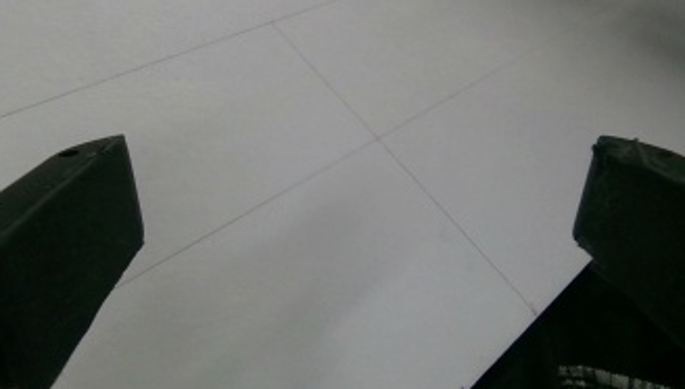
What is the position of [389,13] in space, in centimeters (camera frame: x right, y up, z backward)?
(2.9, 11.1, -27.9)

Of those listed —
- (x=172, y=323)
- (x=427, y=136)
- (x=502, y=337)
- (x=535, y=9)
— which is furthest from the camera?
(x=535, y=9)

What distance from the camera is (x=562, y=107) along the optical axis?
27.2cm

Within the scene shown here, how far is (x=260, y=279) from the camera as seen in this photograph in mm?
177

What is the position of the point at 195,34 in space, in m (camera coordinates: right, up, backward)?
(-0.077, 0.084, -0.234)

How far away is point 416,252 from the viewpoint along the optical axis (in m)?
0.20

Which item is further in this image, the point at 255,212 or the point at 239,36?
the point at 239,36

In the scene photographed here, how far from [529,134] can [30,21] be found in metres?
0.26

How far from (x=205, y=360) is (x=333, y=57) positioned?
0.17 meters

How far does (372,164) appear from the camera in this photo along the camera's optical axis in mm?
218

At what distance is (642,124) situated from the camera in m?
0.28

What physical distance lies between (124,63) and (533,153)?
0.21m

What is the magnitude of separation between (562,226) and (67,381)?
0.22 metres

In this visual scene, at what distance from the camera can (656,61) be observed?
0.32 m

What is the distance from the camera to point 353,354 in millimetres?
171

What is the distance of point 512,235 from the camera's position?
217 mm

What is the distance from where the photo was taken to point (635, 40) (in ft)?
1.07

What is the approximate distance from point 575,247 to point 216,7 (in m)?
0.23

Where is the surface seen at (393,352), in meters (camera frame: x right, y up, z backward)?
(0.020, -0.061, -0.175)

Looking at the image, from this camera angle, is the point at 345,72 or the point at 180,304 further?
the point at 345,72

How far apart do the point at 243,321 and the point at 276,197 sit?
0.181 feet

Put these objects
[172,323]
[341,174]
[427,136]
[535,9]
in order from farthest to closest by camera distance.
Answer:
1. [535,9]
2. [427,136]
3. [341,174]
4. [172,323]

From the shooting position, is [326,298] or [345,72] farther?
[345,72]
